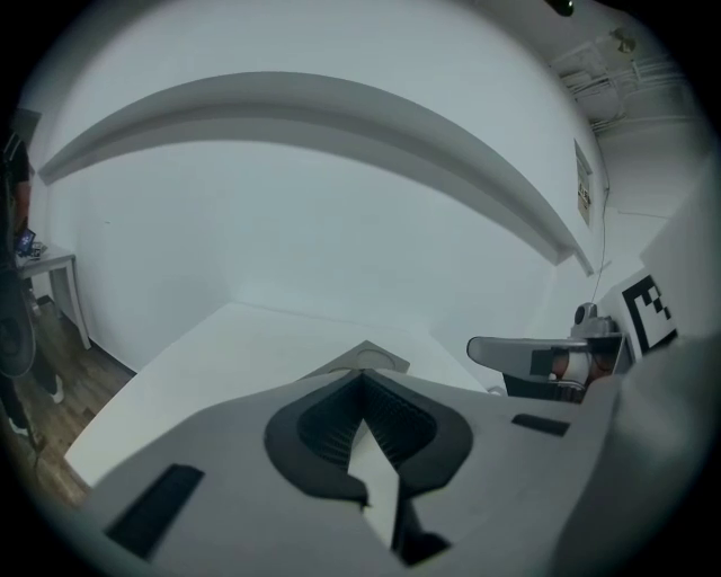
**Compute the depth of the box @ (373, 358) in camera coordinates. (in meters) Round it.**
Roughly 0.35 m.

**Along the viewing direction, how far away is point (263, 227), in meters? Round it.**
Looks like 0.49 m.

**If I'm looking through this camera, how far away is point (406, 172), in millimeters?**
The camera is 526 mm from point (406, 172).

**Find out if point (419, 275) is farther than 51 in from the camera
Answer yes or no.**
No.

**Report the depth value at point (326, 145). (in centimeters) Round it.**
I'd estimate 46 cm.

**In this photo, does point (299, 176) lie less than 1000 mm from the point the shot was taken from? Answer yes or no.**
Yes.

